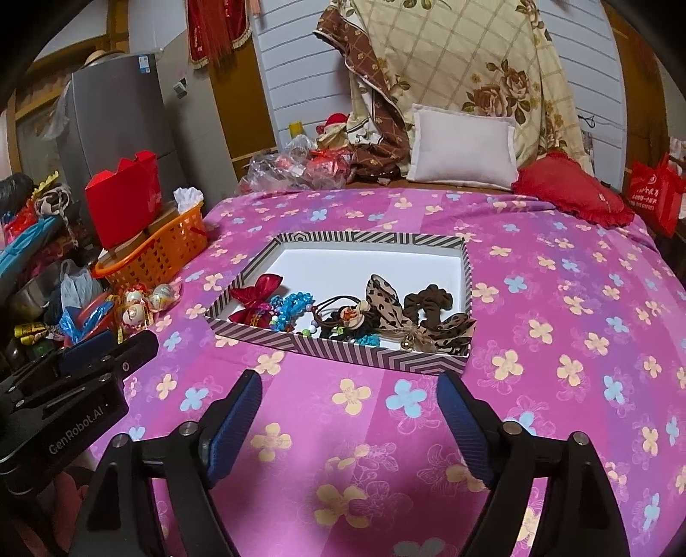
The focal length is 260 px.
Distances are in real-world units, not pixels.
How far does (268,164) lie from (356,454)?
1.01 m

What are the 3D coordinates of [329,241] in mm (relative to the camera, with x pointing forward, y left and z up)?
(452, 28, 109)

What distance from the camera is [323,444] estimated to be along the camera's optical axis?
213 mm

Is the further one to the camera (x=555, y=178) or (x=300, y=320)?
(x=555, y=178)

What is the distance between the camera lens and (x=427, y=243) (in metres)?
0.39

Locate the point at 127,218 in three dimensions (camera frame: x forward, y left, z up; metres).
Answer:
(0.401, 0.468, 0.184)

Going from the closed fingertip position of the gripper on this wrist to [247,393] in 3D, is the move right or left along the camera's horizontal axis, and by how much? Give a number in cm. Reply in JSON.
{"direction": "left", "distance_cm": 4.0}

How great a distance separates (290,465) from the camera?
200 millimetres

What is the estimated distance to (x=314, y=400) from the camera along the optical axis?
25.0cm

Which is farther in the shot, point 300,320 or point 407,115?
point 407,115

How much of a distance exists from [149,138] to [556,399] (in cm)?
170.8

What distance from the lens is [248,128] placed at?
1125mm

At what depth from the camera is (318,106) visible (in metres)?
0.98

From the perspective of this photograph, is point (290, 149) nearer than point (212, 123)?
Yes

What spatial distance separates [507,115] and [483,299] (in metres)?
0.96

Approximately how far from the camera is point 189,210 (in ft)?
1.67

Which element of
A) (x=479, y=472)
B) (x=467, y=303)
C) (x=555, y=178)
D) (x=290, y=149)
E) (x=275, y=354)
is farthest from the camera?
(x=290, y=149)

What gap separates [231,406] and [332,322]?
0.23 metres

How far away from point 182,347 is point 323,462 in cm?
27.5

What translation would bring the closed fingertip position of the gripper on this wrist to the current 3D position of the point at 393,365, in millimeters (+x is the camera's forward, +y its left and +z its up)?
(124, -47, -24)

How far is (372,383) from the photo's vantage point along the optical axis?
0.839 feet

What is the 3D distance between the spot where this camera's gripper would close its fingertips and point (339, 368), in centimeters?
15.1

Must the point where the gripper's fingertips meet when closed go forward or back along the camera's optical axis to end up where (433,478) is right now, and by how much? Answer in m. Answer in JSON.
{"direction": "forward", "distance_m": 0.043}

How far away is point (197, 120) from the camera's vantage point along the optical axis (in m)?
1.14

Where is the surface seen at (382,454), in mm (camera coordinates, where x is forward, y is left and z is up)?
(198, -32, -128)

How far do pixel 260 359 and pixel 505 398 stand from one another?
10.76 inches

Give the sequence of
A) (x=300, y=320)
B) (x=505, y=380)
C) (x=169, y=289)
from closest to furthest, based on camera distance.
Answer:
1. (x=505, y=380)
2. (x=300, y=320)
3. (x=169, y=289)
